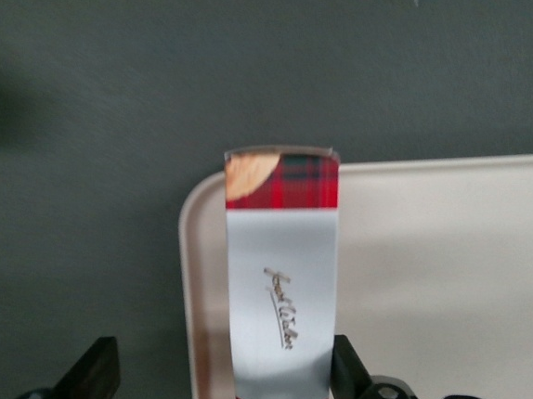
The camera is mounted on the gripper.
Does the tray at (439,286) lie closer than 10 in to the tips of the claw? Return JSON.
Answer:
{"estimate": true}
